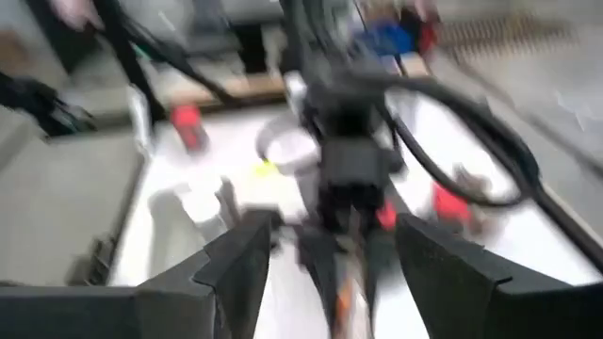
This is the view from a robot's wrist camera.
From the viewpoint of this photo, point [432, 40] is 2868 millimeters away.
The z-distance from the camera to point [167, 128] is 766 millimeters.
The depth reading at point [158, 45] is 677 millimeters.
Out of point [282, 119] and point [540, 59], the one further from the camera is point [540, 59].
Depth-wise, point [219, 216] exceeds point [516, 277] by 366 millimeters.
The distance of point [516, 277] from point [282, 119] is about 729 millimeters.
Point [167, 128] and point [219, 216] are 443 millimeters apart.
